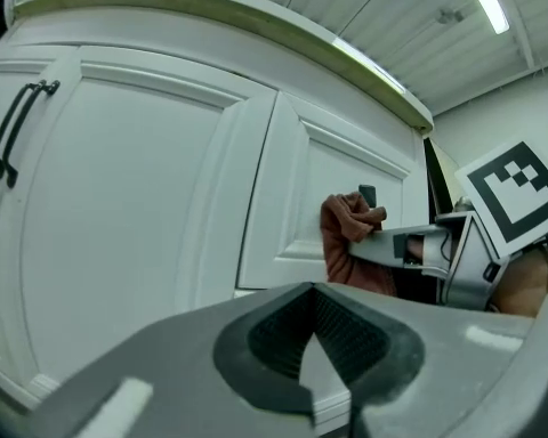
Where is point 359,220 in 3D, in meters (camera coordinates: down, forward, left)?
(0.003, 0.146, -0.078)

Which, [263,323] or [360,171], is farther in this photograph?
[360,171]

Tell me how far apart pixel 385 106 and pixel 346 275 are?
316 mm

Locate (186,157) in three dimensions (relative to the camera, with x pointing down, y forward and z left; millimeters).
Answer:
(-55, 152, 84)

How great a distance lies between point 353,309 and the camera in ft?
0.240

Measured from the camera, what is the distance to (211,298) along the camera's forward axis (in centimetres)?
15.2

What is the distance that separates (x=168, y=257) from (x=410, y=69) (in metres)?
2.991

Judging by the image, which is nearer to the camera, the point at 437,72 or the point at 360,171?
the point at 360,171

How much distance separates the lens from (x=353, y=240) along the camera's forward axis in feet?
0.470

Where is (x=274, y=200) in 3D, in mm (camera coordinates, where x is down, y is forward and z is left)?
(-19, 173, 0)

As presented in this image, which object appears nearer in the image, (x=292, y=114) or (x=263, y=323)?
(x=263, y=323)

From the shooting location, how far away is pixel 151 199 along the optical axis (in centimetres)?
14.3

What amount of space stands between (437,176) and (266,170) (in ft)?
6.589

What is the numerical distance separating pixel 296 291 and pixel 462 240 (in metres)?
0.109

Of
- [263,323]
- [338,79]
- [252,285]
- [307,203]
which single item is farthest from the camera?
[338,79]

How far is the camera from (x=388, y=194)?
23.2cm

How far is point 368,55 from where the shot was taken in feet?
4.633

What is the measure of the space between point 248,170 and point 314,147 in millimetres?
88

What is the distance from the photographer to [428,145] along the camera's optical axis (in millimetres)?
1310

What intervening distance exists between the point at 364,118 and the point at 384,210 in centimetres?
17.8

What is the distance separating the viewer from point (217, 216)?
6.17 inches

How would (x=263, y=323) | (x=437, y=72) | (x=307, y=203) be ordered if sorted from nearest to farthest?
(x=263, y=323) → (x=307, y=203) → (x=437, y=72)

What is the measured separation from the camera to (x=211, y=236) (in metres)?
0.155
